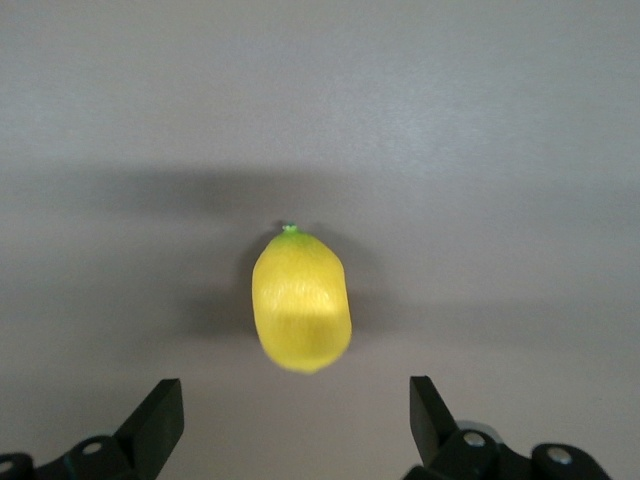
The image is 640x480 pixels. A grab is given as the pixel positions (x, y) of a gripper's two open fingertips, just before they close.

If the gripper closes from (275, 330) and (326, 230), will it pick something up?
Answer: No

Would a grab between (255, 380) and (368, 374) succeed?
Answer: No

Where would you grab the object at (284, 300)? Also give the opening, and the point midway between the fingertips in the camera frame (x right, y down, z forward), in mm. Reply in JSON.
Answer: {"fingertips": [[239, 302], [364, 286]], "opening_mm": 78, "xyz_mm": [-13, 33, 238]}

